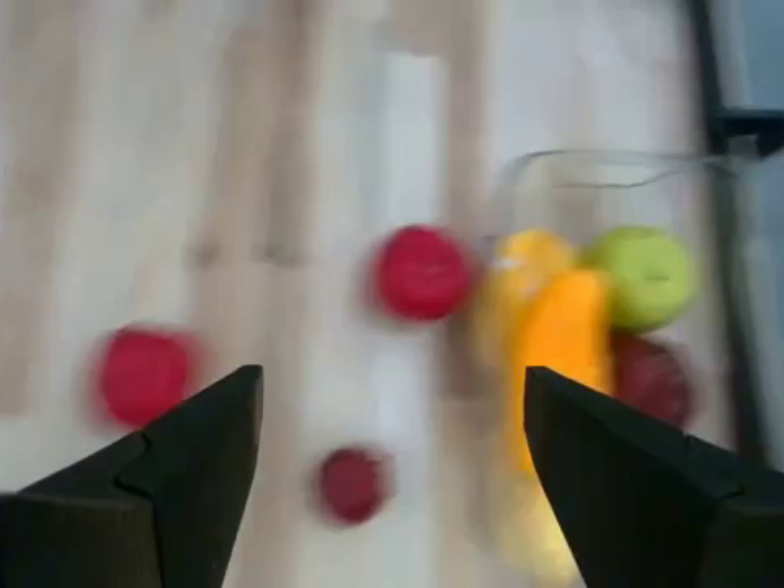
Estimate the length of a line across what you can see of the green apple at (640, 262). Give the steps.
Actual size: about 6.7 cm
Opposite edges: (626, 226), (665, 324)
Size in pixels = sqrt((665 - 626)^2 + (324 - 226)^2) = 105 px
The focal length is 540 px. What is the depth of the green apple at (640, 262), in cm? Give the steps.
Distance from the camera = focal length * actual size / size in pixels = 540 * 6.7 / 105 = 34.5 cm
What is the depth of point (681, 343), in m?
0.402
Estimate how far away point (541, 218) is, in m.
0.408
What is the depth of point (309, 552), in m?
0.332
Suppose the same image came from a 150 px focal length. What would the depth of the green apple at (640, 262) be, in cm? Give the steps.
Distance from the camera = focal length * actual size / size in pixels = 150 * 6.7 / 105 = 9.6 cm
